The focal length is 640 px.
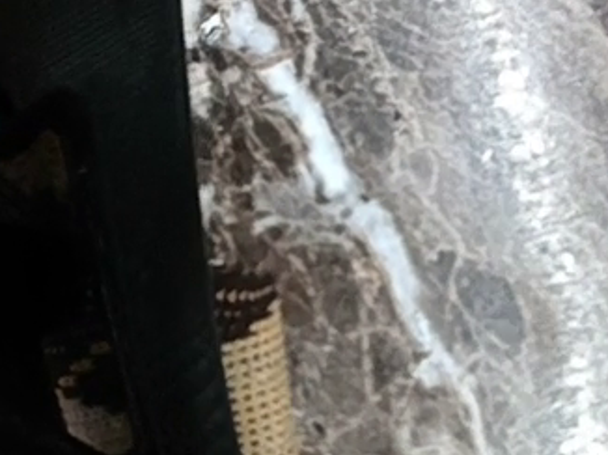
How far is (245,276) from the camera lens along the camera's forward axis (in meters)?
0.091

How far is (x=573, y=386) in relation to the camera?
0.096 m

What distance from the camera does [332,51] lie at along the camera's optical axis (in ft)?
0.336

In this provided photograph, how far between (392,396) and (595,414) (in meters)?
0.035

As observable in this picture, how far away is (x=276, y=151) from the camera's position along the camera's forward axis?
102mm

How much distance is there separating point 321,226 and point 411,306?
1.9 centimetres

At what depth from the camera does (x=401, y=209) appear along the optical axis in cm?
10.0

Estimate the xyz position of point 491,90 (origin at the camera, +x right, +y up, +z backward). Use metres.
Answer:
(0.031, 0.022, -0.100)

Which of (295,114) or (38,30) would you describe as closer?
(38,30)

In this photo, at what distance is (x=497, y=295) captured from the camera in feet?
0.322

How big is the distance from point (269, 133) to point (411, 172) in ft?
0.077

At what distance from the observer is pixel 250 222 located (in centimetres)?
10.2

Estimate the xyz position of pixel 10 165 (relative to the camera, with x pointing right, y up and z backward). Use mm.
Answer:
(-52, 12, -106)

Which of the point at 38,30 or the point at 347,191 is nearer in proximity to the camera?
the point at 38,30

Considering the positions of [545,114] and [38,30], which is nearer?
[38,30]

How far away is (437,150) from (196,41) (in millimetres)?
44

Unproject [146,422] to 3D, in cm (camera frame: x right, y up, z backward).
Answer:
(-1.7, -2.1, -6.6)

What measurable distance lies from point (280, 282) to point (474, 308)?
0.031 meters

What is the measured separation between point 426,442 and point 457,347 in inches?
0.64

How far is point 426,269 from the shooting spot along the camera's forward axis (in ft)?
0.325

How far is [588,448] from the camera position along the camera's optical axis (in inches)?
3.74
